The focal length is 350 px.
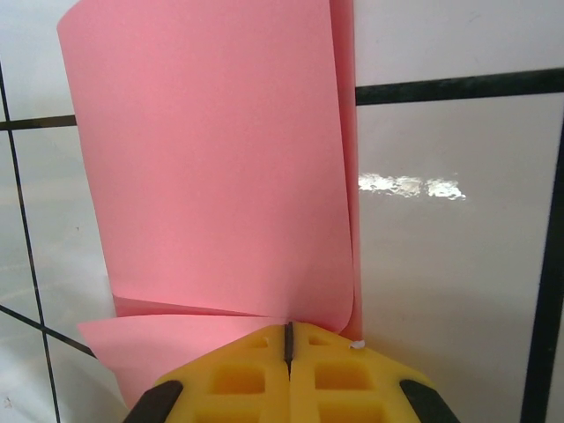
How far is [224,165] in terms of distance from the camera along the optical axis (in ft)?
0.31

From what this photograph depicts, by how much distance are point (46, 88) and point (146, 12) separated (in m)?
0.06

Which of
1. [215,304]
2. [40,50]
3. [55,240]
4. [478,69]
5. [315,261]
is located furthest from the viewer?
[55,240]

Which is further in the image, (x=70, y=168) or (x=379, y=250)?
(x=70, y=168)

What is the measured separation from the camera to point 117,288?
134mm

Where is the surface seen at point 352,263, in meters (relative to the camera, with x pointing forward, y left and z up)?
(0.082, -0.017, -0.011)

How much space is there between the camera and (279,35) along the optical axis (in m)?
0.08

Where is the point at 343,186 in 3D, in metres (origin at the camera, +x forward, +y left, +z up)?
(0.080, -0.014, 0.007)

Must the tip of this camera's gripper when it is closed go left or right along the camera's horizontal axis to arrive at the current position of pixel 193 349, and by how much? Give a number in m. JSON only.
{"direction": "left", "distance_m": 0.031}

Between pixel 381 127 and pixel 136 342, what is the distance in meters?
0.12

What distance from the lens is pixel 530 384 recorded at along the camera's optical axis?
0.07 m

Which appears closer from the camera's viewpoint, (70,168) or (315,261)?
(315,261)

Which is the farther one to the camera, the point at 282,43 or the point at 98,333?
the point at 98,333

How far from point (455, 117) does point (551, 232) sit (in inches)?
1.06

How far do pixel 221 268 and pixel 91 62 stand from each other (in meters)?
0.08

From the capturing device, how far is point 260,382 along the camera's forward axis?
0.231ft

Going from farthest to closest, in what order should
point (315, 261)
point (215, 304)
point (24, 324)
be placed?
point (24, 324), point (215, 304), point (315, 261)

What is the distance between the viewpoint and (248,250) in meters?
0.10

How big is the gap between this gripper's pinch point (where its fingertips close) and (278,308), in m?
0.01

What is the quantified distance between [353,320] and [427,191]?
3.6 cm

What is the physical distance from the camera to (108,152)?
121 mm

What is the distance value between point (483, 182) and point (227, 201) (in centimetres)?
6.1

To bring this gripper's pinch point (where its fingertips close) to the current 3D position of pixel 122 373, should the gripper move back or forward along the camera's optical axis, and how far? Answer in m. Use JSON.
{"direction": "forward", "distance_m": 0.049}

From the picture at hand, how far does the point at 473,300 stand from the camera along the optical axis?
7.1 centimetres

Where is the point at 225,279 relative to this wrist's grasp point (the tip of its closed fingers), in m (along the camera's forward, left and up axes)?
(0.008, 0.019, 0.016)

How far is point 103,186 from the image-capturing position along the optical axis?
126 mm

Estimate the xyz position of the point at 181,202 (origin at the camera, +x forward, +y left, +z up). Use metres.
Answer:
(0.105, 0.030, 0.004)
